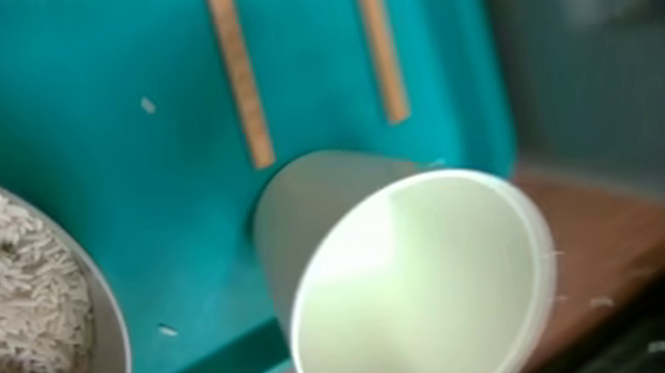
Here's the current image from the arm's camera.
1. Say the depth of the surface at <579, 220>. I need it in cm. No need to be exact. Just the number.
27
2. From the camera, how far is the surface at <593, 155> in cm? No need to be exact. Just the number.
20
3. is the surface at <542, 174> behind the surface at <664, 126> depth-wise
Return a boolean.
True
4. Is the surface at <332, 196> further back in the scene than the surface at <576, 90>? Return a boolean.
False
